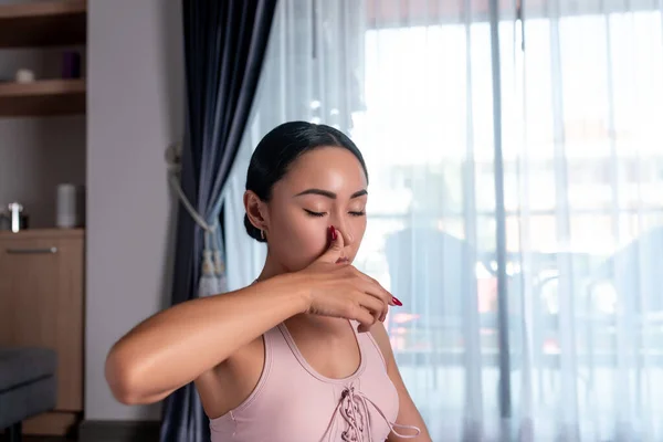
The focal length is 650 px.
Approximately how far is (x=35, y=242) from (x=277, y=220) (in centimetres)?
257

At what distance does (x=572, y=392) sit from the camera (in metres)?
2.68

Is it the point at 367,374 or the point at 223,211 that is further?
the point at 223,211

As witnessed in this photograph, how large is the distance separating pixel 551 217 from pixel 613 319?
0.49m

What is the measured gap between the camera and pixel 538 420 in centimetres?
272

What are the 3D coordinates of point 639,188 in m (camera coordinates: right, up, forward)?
(1.28, 0.14, 2.70)

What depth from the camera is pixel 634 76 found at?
2.72 metres

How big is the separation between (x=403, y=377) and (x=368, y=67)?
1358 millimetres

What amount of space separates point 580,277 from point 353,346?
1963 mm

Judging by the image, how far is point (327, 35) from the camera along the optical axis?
115 inches

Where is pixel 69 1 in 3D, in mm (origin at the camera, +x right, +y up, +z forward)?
(-1314, 1098, 3262)

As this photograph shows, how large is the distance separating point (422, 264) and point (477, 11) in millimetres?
1124

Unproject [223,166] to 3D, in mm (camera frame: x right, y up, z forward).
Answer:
(-479, 243, 2896)

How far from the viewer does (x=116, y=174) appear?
3.09m

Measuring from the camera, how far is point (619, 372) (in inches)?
105

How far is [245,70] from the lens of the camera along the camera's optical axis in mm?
2896

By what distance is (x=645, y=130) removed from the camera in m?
2.72

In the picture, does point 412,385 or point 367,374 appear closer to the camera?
point 367,374

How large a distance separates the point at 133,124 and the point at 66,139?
2.72 ft

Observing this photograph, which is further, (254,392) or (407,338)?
(407,338)

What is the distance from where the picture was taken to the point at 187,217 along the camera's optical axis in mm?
2990
